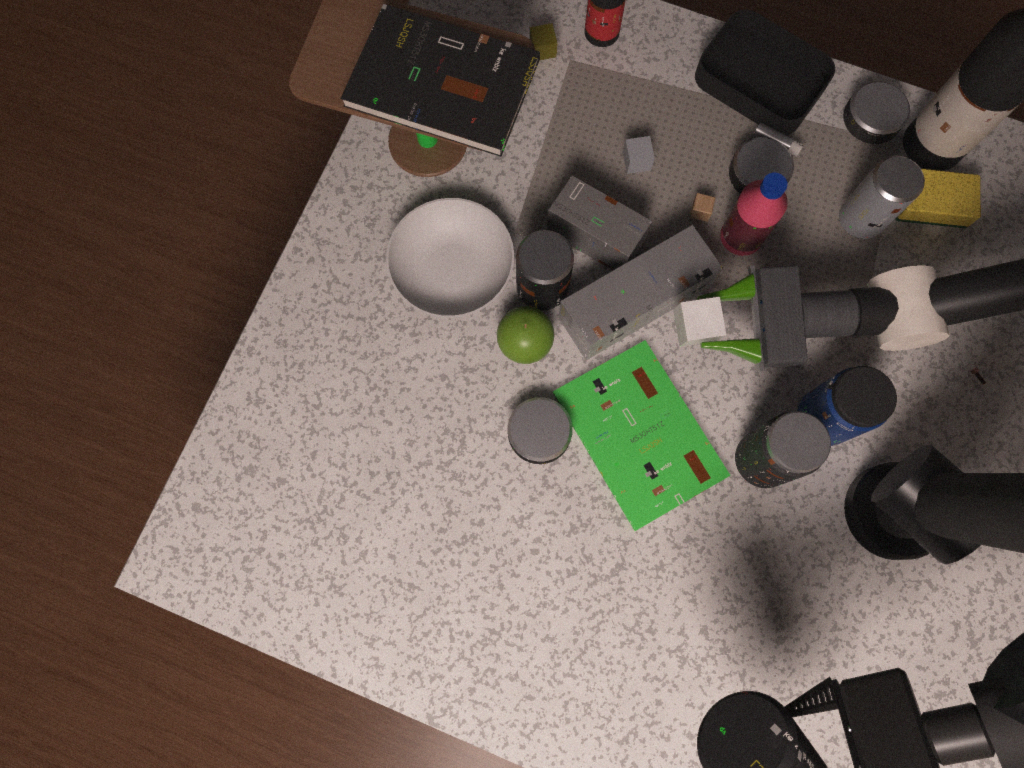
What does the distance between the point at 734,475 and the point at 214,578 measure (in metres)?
0.69

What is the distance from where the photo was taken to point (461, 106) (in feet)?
3.22

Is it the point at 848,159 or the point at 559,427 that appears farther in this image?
the point at 848,159

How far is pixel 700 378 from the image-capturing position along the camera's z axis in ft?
3.62

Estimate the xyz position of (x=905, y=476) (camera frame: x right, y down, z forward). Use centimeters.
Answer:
(45.0, 10.6, 92.8)

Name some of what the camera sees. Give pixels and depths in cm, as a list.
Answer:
- bottle (755, 215): 103.4 cm

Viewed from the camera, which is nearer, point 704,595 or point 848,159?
point 704,595

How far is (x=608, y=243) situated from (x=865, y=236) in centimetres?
37.2

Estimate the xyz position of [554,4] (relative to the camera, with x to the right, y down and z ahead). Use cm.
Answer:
(6.5, -58.1, 124.4)

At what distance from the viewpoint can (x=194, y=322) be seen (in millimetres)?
1866

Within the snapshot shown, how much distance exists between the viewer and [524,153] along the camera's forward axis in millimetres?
1185

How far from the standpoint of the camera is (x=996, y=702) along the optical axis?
2.130 ft

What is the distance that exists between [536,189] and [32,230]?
139.5 centimetres

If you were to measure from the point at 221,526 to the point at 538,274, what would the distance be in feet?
1.73

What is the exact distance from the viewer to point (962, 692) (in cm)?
100.7

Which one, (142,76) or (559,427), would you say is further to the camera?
(142,76)

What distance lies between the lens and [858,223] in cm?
111.2

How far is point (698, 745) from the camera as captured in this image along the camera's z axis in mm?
720
